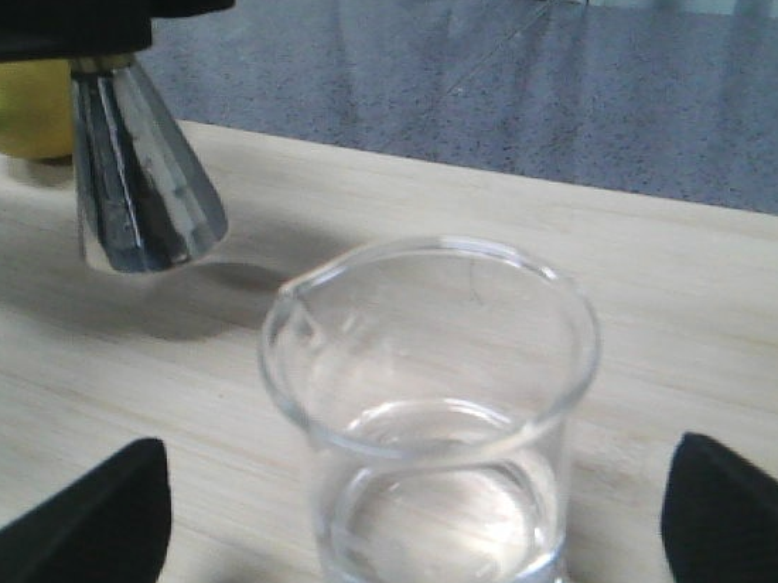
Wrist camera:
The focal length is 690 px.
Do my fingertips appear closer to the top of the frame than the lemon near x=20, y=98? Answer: no
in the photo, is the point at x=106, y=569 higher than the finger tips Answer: no
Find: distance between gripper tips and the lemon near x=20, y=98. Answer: 23.4 cm
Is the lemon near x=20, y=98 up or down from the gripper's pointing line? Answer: up
